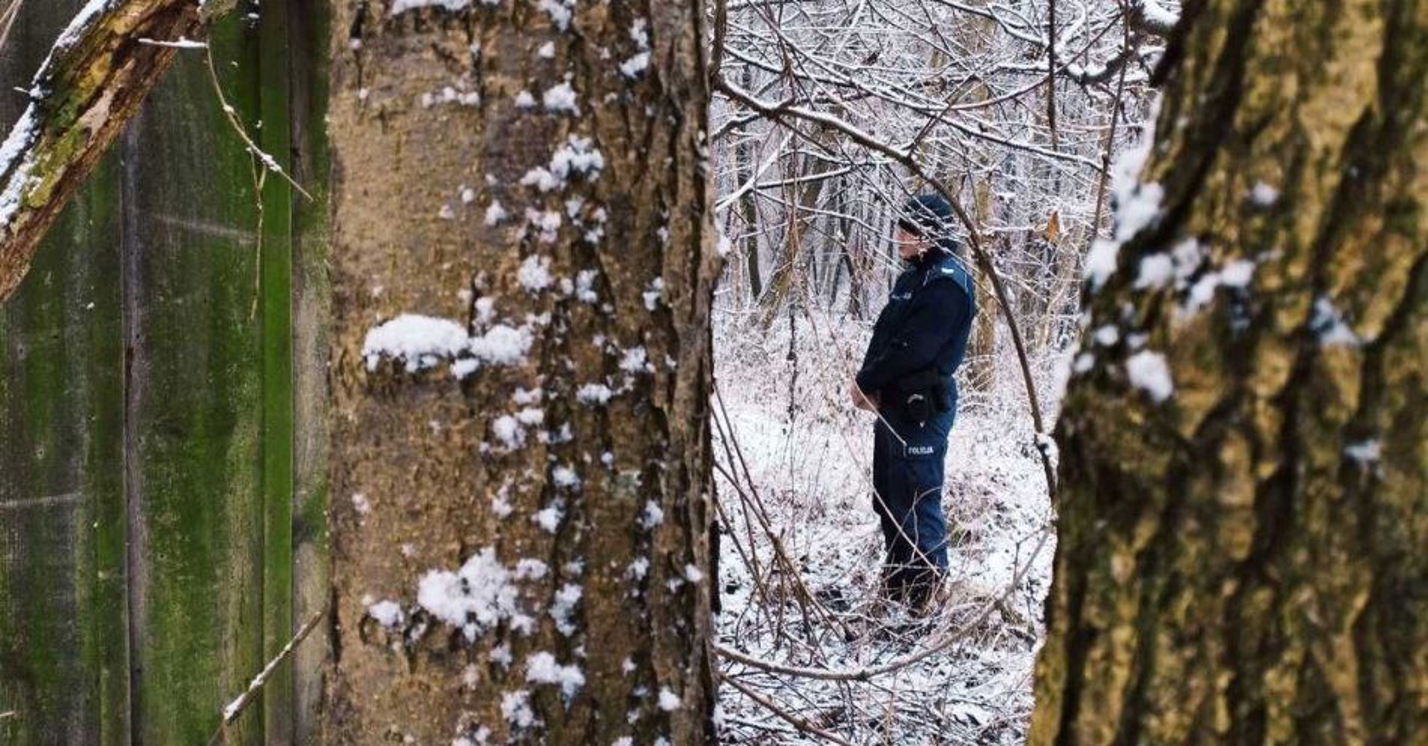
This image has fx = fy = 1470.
[request] How far off is the thin twig near (x=959, y=215) from whoever took this picture? (Unit: m) Tell me briefly.
[reply] Its depth is about 3.47 metres.
